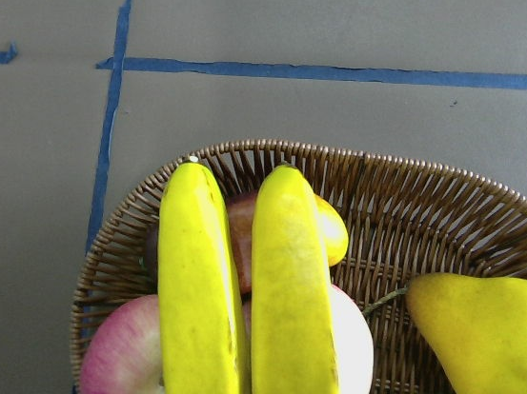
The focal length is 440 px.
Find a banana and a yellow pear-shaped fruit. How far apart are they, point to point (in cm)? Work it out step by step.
Banana: at (203, 337), depth ≈ 19.8 cm
Yellow pear-shaped fruit: at (478, 323), depth ≈ 22.3 cm
Difference across the image ≈ 13.8 cm
Depth difference = 22.3 − 19.8 = 2.5 cm
Total distance = √(difference across the image² + depth difference²) = √(13.8² + 2.5²) = 14.0 cm
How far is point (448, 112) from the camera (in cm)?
29.7
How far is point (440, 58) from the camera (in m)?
0.302
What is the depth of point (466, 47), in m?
0.301
